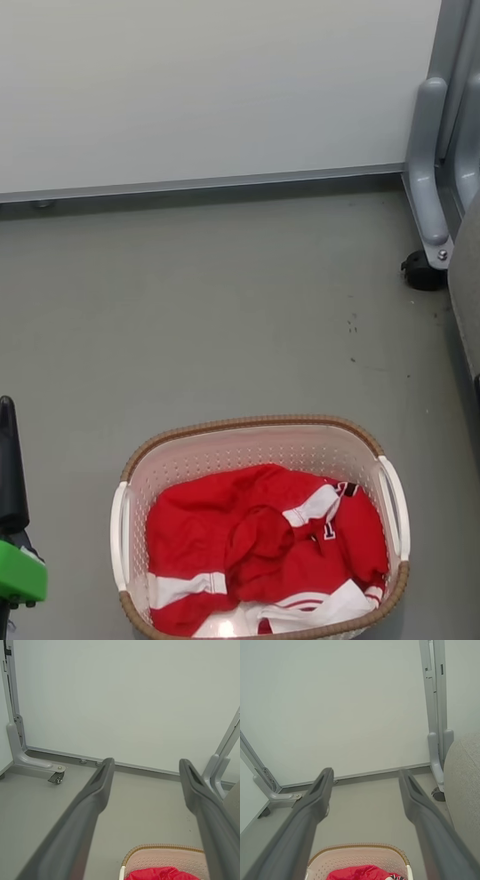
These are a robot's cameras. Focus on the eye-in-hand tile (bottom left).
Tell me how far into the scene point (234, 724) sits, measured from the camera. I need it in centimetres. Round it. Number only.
71
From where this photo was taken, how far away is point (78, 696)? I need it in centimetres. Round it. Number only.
70
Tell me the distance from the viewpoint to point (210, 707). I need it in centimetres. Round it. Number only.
67
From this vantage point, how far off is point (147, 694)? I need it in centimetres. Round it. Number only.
67
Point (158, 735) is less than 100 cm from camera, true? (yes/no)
Yes
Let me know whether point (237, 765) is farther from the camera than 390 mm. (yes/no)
Yes
